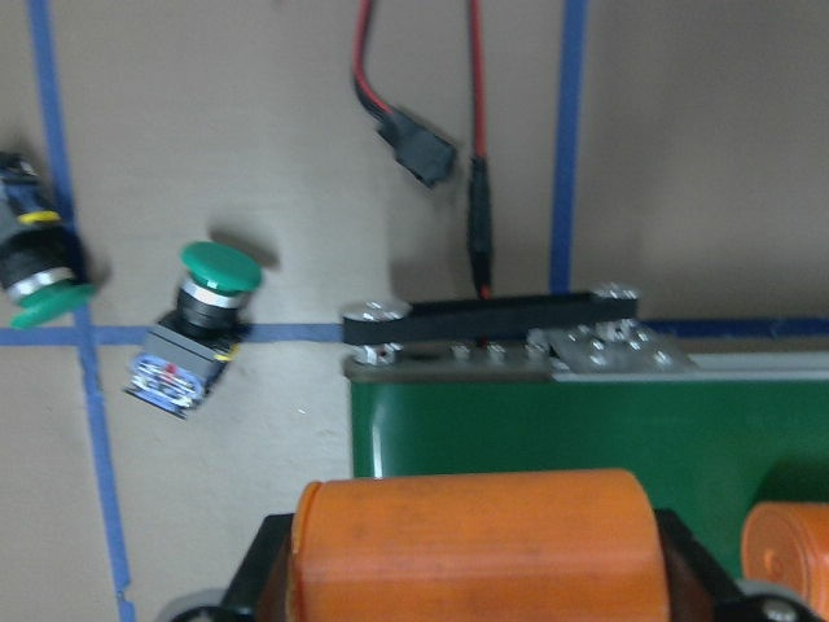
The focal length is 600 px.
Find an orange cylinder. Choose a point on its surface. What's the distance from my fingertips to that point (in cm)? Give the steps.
Where the fingertips would meet: at (464, 528), depth ≈ 16.0 cm
Orange cylinder: at (525, 547), depth ≈ 12.6 cm
Forward = object depth - fingertip depth = 12.6 - 16.0 = -3.4 cm
Right of the fingertips ≈ 1.0 cm
Down from the fingertips ≈ -0.8 cm
Straight-line distance = √(forward² + right² + down²) = √((-3.4)² + 1.0² + (-0.8)²) = 3.6 cm
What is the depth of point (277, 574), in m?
0.13
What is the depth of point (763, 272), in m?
0.29
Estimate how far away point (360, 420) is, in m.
0.23
